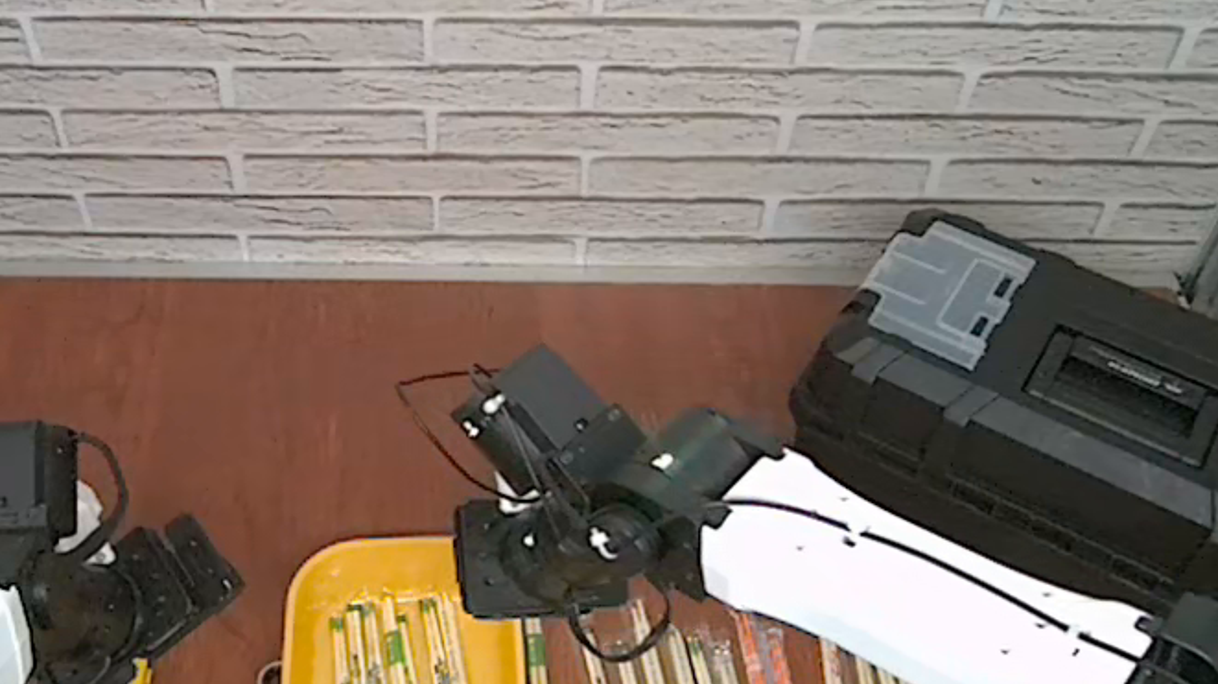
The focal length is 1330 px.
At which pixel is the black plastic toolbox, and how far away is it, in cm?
(1141, 437), 89.8 cm
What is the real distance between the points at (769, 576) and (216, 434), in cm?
65.4
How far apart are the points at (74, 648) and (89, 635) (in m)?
0.011
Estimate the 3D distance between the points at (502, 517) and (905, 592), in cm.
27.9
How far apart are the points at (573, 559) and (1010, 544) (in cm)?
40.0
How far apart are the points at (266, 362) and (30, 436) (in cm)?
46.3
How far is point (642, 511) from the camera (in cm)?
60.9
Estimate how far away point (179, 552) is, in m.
0.826
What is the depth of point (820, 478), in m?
0.602
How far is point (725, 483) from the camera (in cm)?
60.4
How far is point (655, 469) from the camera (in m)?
0.615
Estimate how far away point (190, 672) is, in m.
0.979
